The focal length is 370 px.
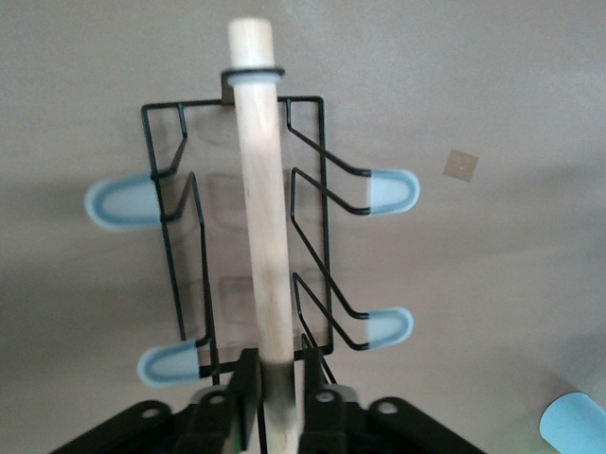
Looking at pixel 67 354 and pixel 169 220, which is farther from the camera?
pixel 67 354

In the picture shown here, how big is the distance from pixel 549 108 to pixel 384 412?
1.145ft

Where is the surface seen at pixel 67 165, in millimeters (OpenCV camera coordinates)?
(-175, -48, 267)

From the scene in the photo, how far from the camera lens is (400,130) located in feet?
1.03

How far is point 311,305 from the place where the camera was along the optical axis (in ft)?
1.11

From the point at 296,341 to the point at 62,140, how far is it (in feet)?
0.82

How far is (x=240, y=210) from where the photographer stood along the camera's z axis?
0.993 ft

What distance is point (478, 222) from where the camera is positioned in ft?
1.16

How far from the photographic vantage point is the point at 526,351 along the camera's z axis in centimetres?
41.5

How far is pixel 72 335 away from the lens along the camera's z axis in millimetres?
302

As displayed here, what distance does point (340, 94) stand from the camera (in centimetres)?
29.4

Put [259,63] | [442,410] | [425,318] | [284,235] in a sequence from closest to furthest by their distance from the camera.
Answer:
[259,63] < [284,235] < [425,318] < [442,410]

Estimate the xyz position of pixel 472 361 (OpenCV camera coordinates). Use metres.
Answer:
(0.184, 0.144, 0.402)

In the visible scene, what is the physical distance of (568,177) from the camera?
1.187ft

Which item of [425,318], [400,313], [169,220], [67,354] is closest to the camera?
[400,313]

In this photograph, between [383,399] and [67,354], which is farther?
[67,354]

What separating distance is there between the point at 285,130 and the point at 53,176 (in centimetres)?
17.5

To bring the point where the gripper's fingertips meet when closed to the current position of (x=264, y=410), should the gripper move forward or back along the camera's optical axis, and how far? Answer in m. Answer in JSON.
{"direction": "back", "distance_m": 0.024}

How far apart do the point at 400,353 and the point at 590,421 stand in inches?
9.93

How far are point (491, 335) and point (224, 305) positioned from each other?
0.29 metres

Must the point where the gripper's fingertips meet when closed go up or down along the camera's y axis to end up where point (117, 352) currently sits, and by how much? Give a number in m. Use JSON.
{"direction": "down", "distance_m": 0.042}

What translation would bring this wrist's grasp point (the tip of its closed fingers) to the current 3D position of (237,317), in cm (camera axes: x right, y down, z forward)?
(-5.1, 1.5, 16.4)

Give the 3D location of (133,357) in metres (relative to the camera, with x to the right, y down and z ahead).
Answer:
(-0.150, 0.111, 0.319)

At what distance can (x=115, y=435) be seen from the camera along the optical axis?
3.91 inches

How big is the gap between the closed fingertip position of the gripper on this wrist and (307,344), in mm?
182

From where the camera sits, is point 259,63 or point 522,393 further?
point 522,393

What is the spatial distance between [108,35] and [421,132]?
0.823 ft
